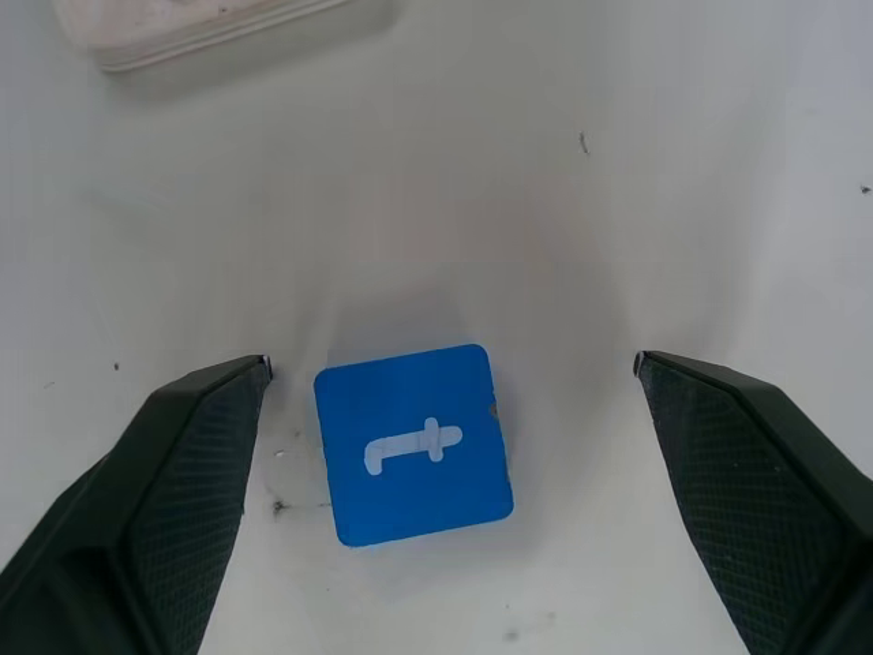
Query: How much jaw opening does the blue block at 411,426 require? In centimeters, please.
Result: 3.0 centimeters
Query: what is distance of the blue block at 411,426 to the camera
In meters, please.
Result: 0.093 meters
